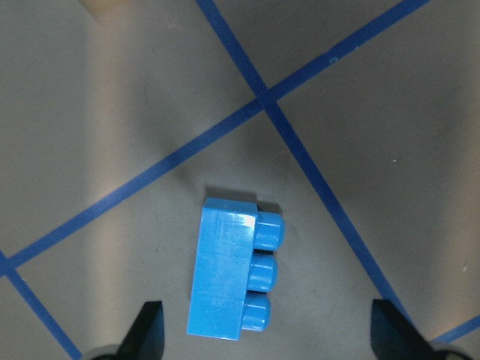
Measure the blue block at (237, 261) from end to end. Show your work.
Actual size ≈ 9.7 cm
Edges: (227, 338), (245, 202)
Apparent size = √((245 - 227)² + (338 - 202)²) = 137 px
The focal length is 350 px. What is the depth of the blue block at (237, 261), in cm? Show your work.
Distance = focal length · actual size / apparent size = 350 · 9.7 / 137 = 24.8 cm
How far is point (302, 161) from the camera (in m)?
0.247
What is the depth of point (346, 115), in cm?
24.1
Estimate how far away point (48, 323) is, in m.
0.277
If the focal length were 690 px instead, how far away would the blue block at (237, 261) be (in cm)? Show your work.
Distance = focal length · actual size / apparent size = 690 · 9.7 / 137 = 48.9 cm
